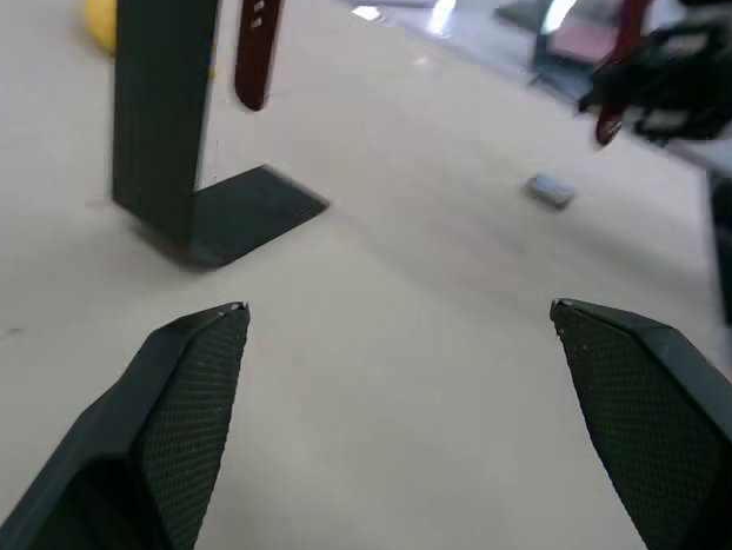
What's the camera's distance to point (658, 81)?
[A] 14 cm [B] 8 cm [C] 5 cm [D] 24 cm
D
From this vantage point, how far off is point (723, 92)?
[A] 36 cm [B] 12 cm [C] 17 cm [D] 25 cm
D
how far behind point (185, 372), depth-wise, is point (257, 196)?
[A] 21 cm [B] 44 cm
A
